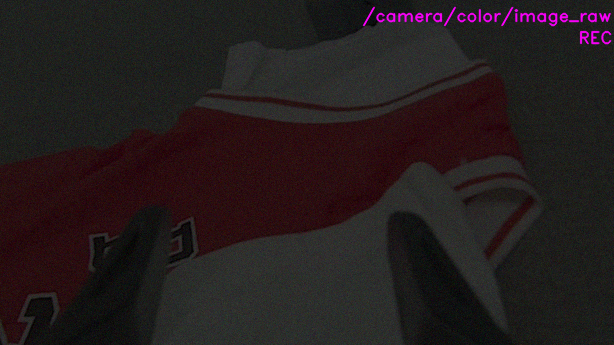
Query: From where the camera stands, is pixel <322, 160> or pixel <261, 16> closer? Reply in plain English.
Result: Between pixel <322, 160> and pixel <261, 16>, the lens is nearest to pixel <322, 160>.
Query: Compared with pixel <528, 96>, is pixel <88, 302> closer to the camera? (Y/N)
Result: Y
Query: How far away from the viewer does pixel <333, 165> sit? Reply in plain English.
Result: From the lens, pixel <333, 165> is about 24.0 cm away.
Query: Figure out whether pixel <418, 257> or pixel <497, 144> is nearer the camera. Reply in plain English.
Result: Of pixel <497, 144> and pixel <418, 257>, the camera is closer to pixel <418, 257>.
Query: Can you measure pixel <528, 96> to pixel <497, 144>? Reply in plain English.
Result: The straight-line distance between pixel <528, 96> and pixel <497, 144> is 4.6 cm.
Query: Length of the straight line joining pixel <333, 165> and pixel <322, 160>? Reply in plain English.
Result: Straight-line distance, pixel <333, 165> to pixel <322, 160>: 0.8 cm.
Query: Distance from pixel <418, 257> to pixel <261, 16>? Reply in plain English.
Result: The actual distance between pixel <261, 16> and pixel <418, 257> is close to 56.5 cm.
